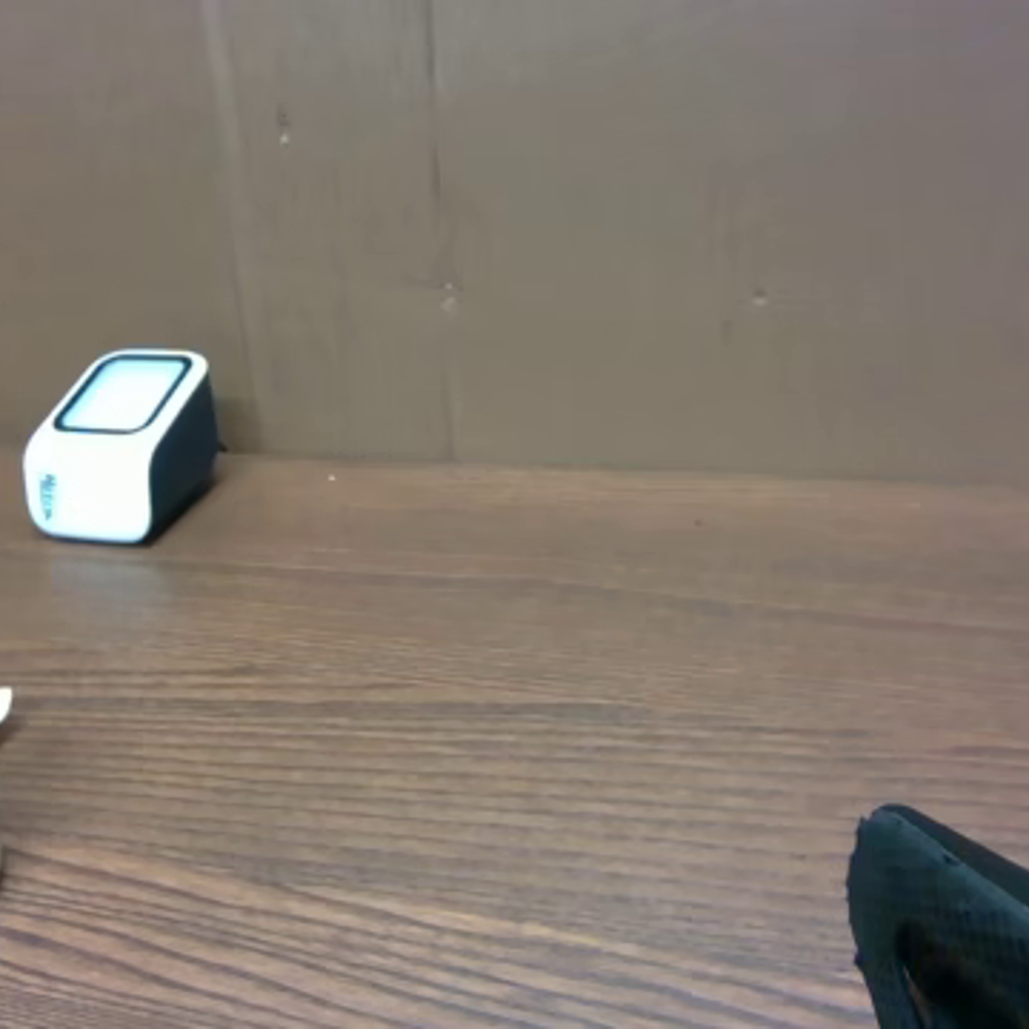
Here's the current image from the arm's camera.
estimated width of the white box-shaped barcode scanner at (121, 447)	12.0 cm
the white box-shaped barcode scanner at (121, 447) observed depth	55.6 cm
